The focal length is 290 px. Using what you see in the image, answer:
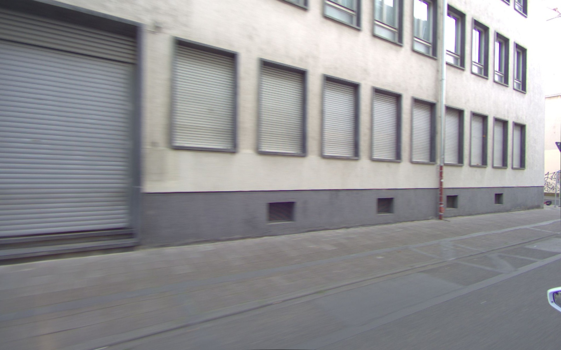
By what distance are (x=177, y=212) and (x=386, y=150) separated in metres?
6.36

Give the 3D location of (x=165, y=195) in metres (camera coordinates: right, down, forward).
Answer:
(-2.21, 0.34, 5.43)

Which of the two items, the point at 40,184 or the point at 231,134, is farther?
the point at 231,134

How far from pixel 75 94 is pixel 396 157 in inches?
320

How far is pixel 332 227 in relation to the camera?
24.8 feet

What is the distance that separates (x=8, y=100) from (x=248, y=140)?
13.0ft

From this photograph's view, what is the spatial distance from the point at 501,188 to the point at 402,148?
7.07 m

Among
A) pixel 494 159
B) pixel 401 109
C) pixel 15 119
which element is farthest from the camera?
pixel 494 159

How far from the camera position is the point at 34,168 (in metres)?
4.71

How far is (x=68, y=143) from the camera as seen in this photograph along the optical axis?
4.92m

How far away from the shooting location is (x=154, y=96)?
5.26 metres

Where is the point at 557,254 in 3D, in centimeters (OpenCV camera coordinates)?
(558, 151, 583)

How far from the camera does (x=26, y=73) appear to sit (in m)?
4.63

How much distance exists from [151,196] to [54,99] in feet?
7.13

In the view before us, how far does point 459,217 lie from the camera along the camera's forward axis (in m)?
10.0

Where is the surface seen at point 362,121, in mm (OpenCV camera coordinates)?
(2250, -1504, 8078)

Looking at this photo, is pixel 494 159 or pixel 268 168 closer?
pixel 268 168

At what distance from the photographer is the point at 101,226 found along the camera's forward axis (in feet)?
16.8

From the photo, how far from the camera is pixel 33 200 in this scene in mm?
4674

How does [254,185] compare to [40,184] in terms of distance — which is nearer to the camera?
[40,184]

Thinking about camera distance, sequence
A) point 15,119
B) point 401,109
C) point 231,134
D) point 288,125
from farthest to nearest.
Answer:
point 401,109 > point 288,125 > point 231,134 > point 15,119

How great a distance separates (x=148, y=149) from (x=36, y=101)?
5.97 ft

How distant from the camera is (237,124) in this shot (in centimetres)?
609
